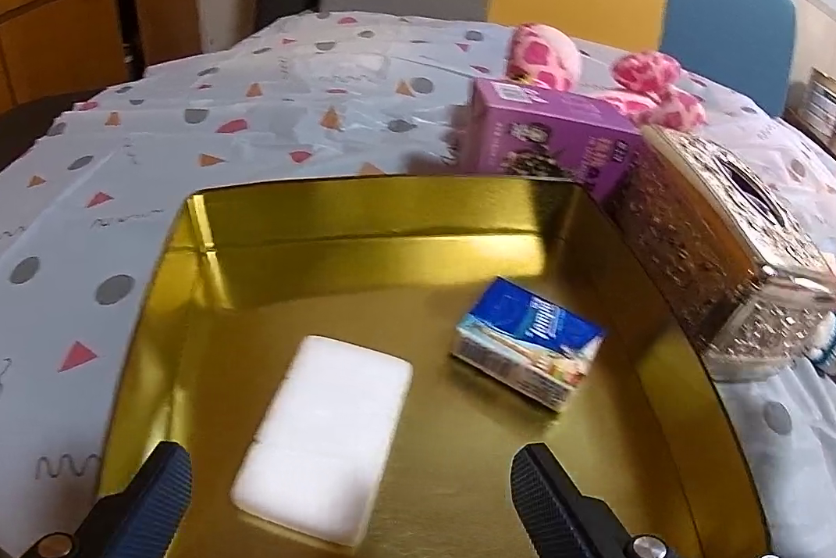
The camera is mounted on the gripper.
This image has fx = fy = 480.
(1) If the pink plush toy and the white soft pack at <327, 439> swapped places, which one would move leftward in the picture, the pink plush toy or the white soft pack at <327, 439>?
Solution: the pink plush toy
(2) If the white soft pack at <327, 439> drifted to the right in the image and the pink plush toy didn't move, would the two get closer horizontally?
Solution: yes
